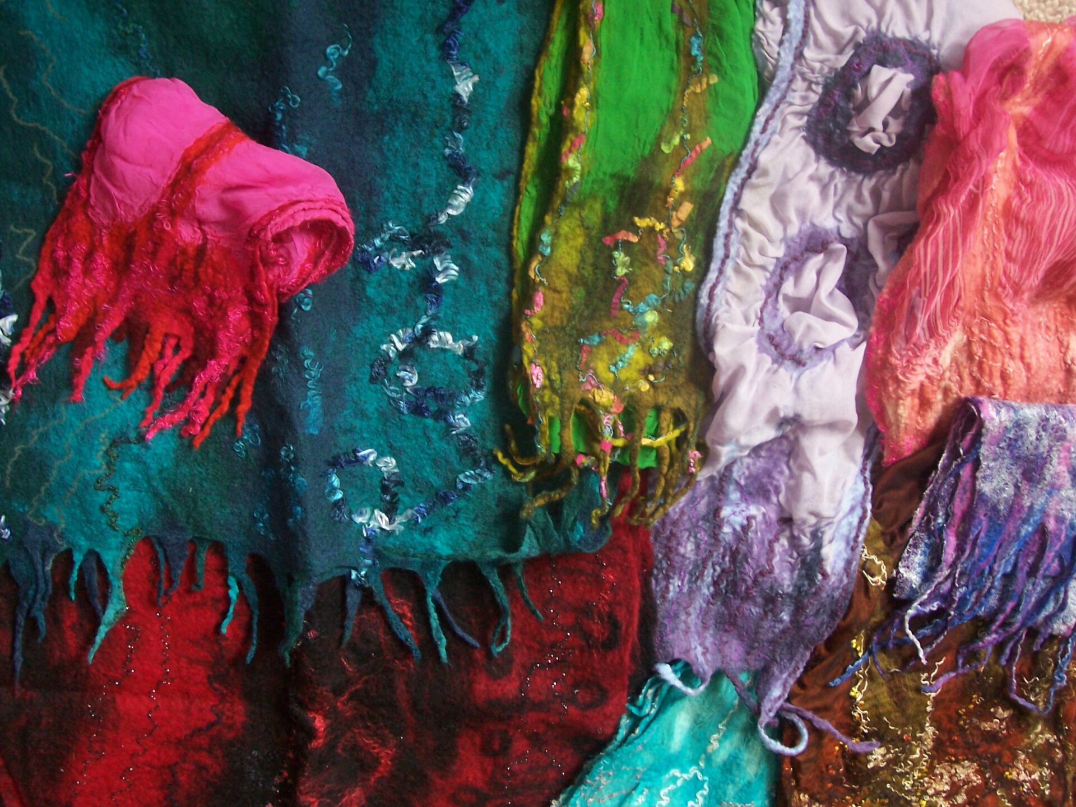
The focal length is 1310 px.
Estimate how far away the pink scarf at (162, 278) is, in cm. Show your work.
Edges: (153, 78), (14, 400)
Actual span ≈ 35.3 cm
Span in pixels = sqrt((153 - 14)^2 + (400 - 78)^2) = 351 px
Distance from the camera = focal length * actual span / span in pixels = 1310 * 35.3 / 351 = 131.7 cm
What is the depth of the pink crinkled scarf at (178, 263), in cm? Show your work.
Edges: (153, 77), (14, 398)
Actual span ≈ 35.2 cm
Span in pixels = sqrt((153 - 14)^2 + (398 - 77)^2) = 350 px
Distance from the camera = focal length * actual span / span in pixels = 1310 * 35.2 / 350 = 131.7 cm
